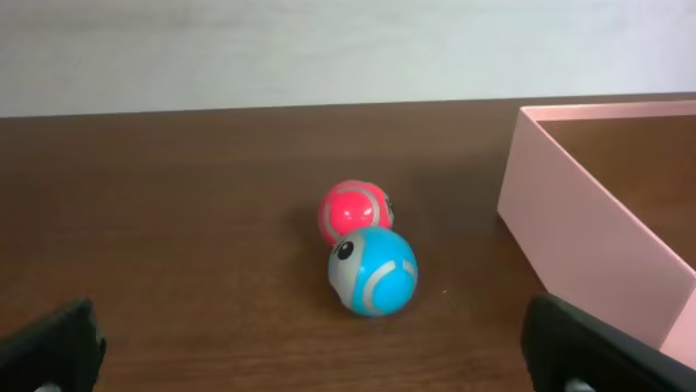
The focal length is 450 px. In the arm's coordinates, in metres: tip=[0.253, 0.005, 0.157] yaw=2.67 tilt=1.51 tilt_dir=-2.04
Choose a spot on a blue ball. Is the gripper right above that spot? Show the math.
Blue ball: at (371, 266)
Going straight down, the gripper lands: below the picture
Offset right in the picture: about 0.031 m
Offset up in the picture: about 0.140 m
Picture right, in the arm's axes = (cos(yaw), sin(yaw)) = (cos(2.67), sin(2.67)) = (-0.891, 0.454)
Picture up, in the arm's axes = (-sin(yaw), cos(yaw)) = (-0.454, -0.891)
Move = offset right * picture right + offset up * picture up = 0.031 * (-0.891, 0.454) + 0.140 * (-0.454, -0.891) = (-0.091, -0.111) m
New position = tip + move = (0.253, 0.005) + (-0.091, -0.111) = (0.162, -0.106) m
Length of the move = sqrt((-0.091)^2 + (-0.111)^2) = 0.144 m
Lined up (within 0.02 m)? 0.144 >= 0.02, so no
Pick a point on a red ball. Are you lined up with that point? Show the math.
Red ball: at (356, 204)
Going straight down, the gripper lands: below the picture
Offset right in the picture: about 0.026 m
Offset up in the picture: about 0.205 m
Picture right, in the arm's axes = (cos(yaw), sin(yaw)) = (cos(2.67), sin(2.67)) = (-0.891, 0.454)
Picture up, in the arm's axes = (-sin(yaw), cos(yaw)) = (-0.454, -0.891)
Move = offset right * picture right + offset up * picture up = 0.026 * (-0.891, 0.454) + 0.205 * (-0.454, -0.891) = (-0.116, -0.171) m
New position = tip + move = (0.253, 0.005) + (-0.116, -0.171) = (0.137, -0.166) m
Length of the move = sqrt((-0.116)^2 + (-0.171)^2) = 0.207 m
Lined up (within 0.02 m)? 0.207 >= 0.02, so no
